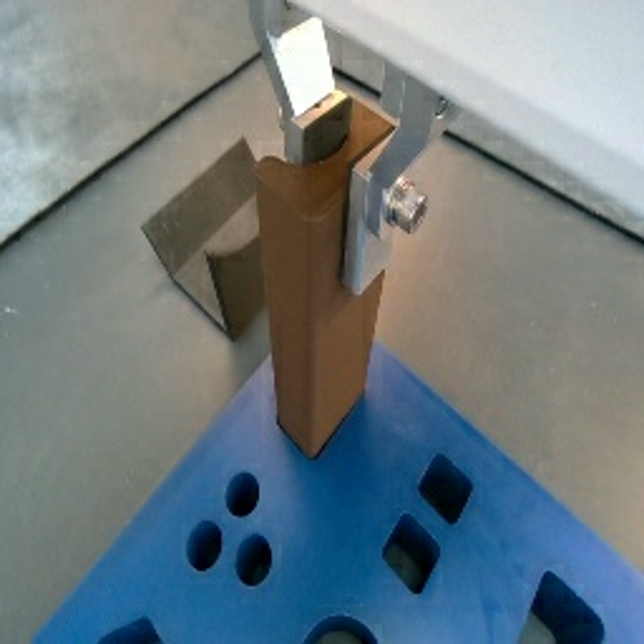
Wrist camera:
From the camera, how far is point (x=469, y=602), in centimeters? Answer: 18.5 centimeters
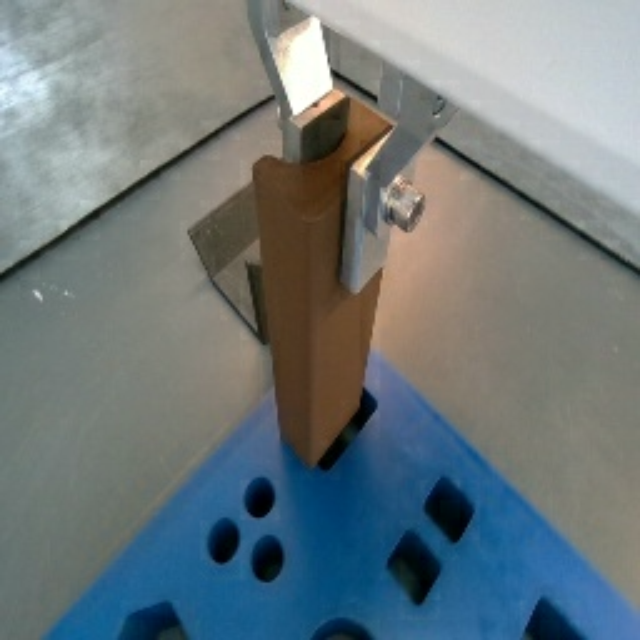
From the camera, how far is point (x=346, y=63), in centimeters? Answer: 54.2 centimeters
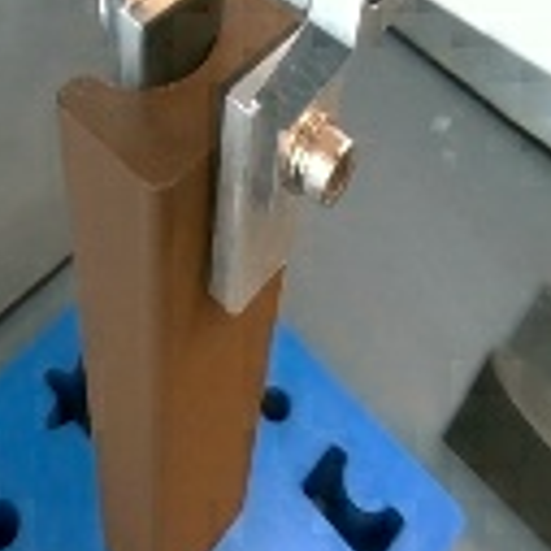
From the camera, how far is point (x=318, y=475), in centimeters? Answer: 39.6 centimeters
